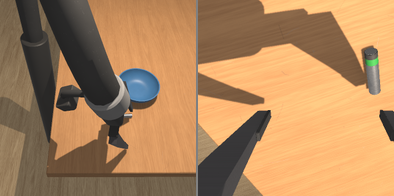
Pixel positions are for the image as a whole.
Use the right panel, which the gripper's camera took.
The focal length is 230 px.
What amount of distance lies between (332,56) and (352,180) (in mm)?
212

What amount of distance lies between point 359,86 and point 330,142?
78mm

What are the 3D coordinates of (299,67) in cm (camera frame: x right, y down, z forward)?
(0.2, -2.4, 17.7)

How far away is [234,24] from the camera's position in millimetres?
149

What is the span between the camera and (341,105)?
8.36 inches

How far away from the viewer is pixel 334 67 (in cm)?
18.2

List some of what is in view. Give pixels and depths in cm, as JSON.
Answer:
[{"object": "battery", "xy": [373, 70], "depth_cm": 17.7}]

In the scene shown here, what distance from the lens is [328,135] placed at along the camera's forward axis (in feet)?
0.784

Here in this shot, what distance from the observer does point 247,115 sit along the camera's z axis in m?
0.202

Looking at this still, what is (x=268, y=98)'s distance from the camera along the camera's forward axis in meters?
0.192

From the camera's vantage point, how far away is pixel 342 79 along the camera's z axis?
0.192 meters

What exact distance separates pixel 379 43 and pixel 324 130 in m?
0.104

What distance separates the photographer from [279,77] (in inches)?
7.10

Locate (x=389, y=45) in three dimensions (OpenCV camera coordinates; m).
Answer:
(0.076, -0.042, 0.176)
